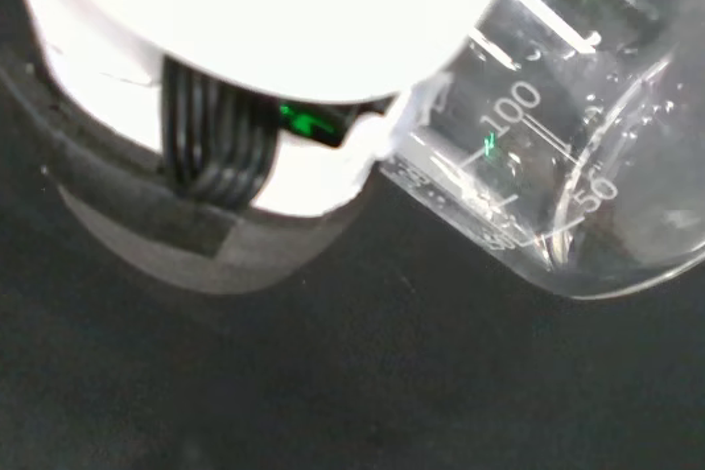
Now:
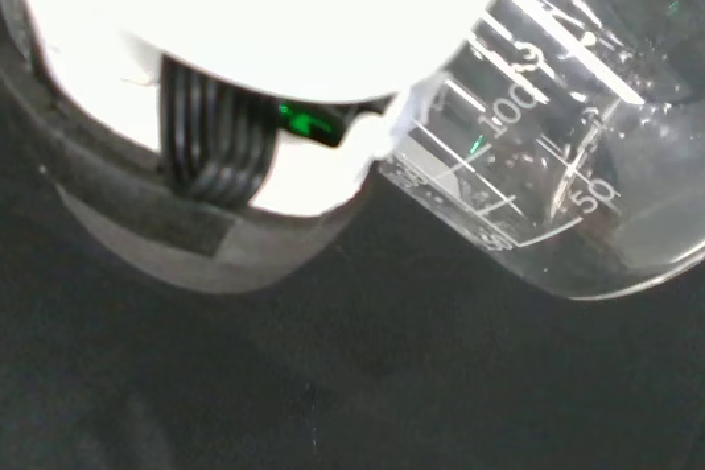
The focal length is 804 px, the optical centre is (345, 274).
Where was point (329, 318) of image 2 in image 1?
[395, 354]
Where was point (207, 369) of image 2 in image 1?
[266, 410]
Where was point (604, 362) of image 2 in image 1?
[701, 400]
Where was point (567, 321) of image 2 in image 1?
[658, 355]
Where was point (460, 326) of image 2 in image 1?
[538, 362]
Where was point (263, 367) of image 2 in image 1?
[325, 408]
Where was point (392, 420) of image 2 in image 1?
[466, 465]
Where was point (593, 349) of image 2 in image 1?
[689, 385]
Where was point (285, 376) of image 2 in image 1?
[349, 418]
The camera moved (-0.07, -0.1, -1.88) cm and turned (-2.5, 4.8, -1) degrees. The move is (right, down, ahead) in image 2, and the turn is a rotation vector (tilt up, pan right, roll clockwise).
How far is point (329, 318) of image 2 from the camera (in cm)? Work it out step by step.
In image 1: (395, 354)
Lens distortion: small
With the camera's turn undone = (395, 354) rotated by (2.5, -4.8, 1) degrees = (326, 319)
Parallax in x = 326 - 329 = -3 px, too small to triangulate
Depth ≈ 28.8 cm
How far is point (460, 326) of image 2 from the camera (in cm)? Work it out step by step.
In image 1: (538, 362)
Lens distortion: small
With the camera's turn undone = (538, 362) rotated by (2.5, -4.8, 1) degrees = (466, 328)
Parallax in x = 466 - 460 = 6 px, too small to triangulate
Depth ≈ 30.6 cm
